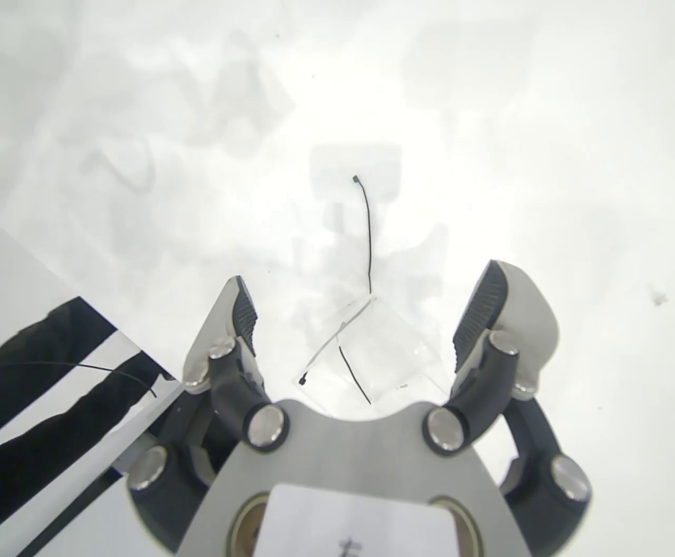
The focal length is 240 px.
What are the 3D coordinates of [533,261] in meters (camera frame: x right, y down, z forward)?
(0.134, 0.001, 0.178)

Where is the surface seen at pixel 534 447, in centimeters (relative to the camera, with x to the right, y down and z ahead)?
(4.9, 5.1, 6.5)

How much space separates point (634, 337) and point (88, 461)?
607 millimetres

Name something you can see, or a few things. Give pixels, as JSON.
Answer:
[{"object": "shorter black strand", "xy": [352, 374]}, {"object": "thin black zip tie", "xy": [370, 239]}, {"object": "clear plastic sheet", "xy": [400, 352]}]

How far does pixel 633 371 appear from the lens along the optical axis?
0.192 metres

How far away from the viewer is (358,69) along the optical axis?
15.8cm

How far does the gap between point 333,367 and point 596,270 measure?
0.232 metres

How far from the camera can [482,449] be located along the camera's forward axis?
239 millimetres

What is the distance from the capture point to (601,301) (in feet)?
0.589

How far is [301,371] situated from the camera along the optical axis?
0.242 m

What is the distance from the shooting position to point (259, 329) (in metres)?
0.235

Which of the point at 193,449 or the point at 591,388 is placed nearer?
the point at 193,449

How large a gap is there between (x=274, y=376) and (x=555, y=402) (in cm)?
27.0

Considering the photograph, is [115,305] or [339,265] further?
[115,305]

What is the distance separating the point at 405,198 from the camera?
0.178 metres

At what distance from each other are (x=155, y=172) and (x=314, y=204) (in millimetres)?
140

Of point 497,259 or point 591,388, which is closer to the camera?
point 497,259

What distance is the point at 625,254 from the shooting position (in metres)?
0.167
